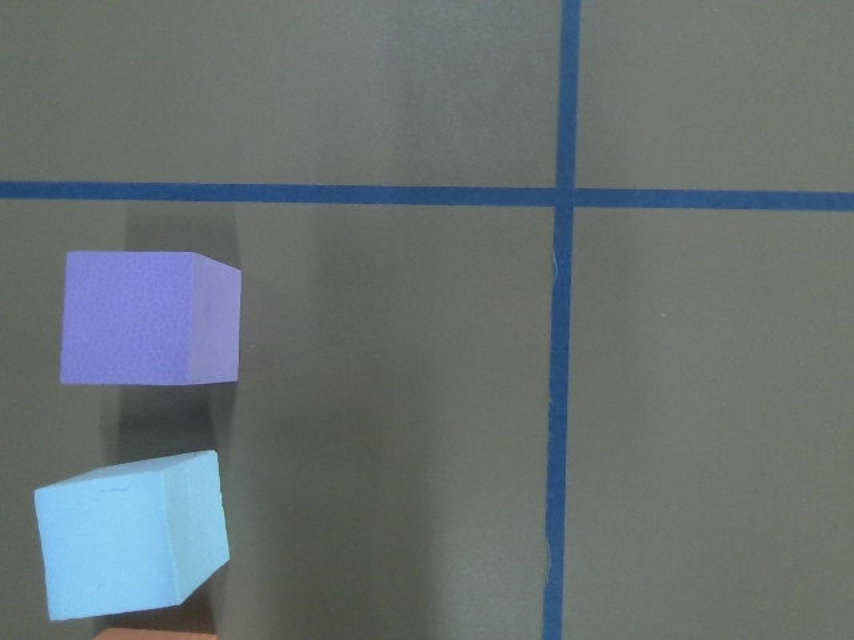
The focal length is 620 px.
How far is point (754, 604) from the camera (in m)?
0.317
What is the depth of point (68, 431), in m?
0.339
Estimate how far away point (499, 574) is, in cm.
32.4
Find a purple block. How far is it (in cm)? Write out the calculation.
Pixel: (152, 316)
Edge pixels: (149, 384), (152, 252)
Apparent size = sqrt((152 - 149)^2 + (384 - 252)^2) = 132 px
True size ≈ 6.0 cm
Depth = focal length * true size / apparent size = 620 * 6.0 / 132 = 28.2 cm
